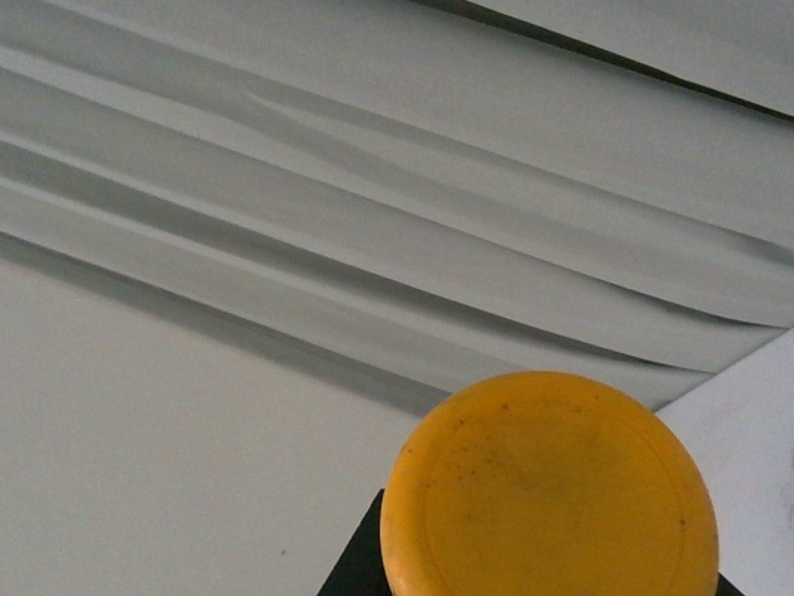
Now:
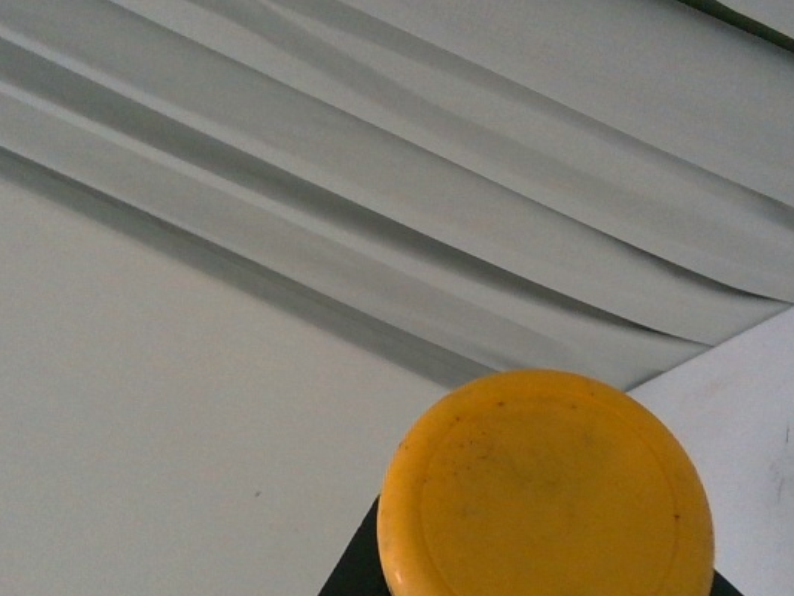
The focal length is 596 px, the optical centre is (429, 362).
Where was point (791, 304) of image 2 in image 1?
[786, 329]
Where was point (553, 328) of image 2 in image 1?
[556, 367]
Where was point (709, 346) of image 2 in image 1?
[711, 374]
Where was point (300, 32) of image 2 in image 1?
[289, 121]
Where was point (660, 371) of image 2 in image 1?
[666, 401]
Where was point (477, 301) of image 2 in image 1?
[480, 347]
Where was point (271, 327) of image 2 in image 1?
[282, 385]
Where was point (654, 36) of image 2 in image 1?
[618, 104]
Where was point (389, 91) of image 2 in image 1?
[377, 167]
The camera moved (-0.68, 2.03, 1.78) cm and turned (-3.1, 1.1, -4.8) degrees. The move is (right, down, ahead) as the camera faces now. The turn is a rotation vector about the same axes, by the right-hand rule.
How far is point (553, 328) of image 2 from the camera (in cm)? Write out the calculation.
Same point in image 1: (556, 367)
Lens distortion: small
Corrected for the turn = (556, 367) rotated by (3.1, -1.1, 4.8) degrees = (545, 345)
Shift in y = 345 − 328 = 17 px
Pixels from centre = 345 − 362 = -17 px
Depth = (focal length × move down − pixels from centre × move ahead) / shift = (596 × 2.03 − (-17) × 1.78) / 17 = (1209.88 − (-30.26)) / 17 = 1240.14 / 17 = 72.9 cm
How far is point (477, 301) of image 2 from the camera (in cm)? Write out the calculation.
Same point in image 1: (480, 347)
Lens distortion: small
Corrected for the turn = (480, 347) rotated by (3.1, -1.1, 4.8) degrees = (471, 319)
Shift in y = 319 − 301 = 18 px
Pixels from centre = 319 − 362 = -43 px
Depth = (focal length × move down − pixels from centre × move ahead) / shift = (596 × 2.03 − (-43) × 1.78) / 18 = (1209.88 − (-76.54)) / 18 = 1286.42 / 18 = 71.5 cm
